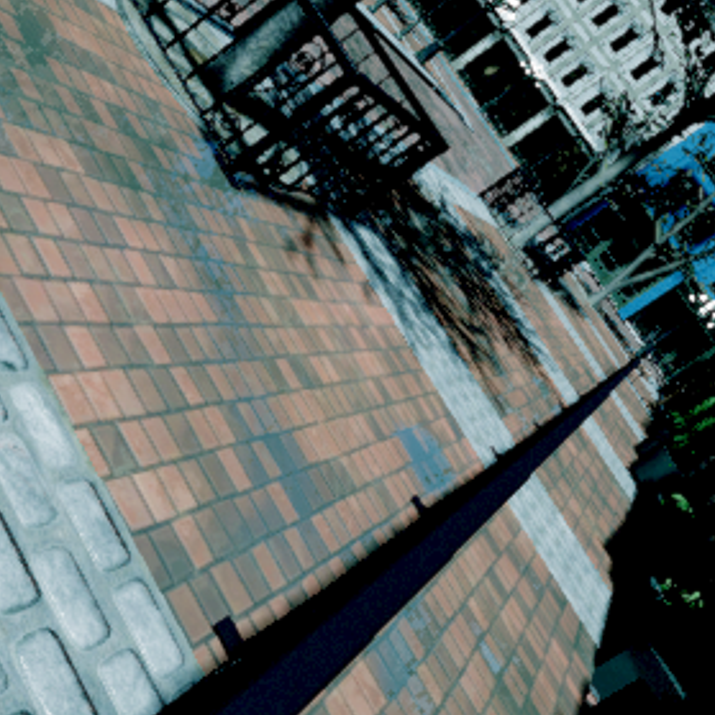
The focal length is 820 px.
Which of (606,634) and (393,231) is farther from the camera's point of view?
(393,231)

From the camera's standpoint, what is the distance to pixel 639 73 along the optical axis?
37.7 metres

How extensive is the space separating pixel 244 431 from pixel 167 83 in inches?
104

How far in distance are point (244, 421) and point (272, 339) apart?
79 cm

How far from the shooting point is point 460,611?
442cm

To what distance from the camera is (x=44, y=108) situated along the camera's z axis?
3.89 m

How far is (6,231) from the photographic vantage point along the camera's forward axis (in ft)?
10.4

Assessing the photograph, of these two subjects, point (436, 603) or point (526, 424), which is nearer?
point (436, 603)

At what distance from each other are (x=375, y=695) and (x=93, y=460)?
143 centimetres

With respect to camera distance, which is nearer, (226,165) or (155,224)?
(155,224)

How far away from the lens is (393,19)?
25530mm

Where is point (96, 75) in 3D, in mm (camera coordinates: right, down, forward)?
(-1349, -1521, 4563)

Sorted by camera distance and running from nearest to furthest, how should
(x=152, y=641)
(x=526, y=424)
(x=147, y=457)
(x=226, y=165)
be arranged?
(x=152, y=641)
(x=147, y=457)
(x=226, y=165)
(x=526, y=424)

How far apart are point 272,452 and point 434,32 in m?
41.8

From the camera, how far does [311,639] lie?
1.26m

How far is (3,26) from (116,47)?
3.41ft

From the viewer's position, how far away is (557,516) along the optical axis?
7001 mm

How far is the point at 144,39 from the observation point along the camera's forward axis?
17.6ft

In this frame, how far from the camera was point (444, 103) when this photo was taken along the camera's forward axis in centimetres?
2467

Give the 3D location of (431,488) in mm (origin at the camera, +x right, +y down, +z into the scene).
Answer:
(485, 775, 5088)

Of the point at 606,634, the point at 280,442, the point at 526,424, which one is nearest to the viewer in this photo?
the point at 280,442

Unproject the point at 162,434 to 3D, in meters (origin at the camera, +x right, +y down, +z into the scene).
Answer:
(-0.67, 0.26, 3.22)

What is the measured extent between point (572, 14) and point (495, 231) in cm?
2880
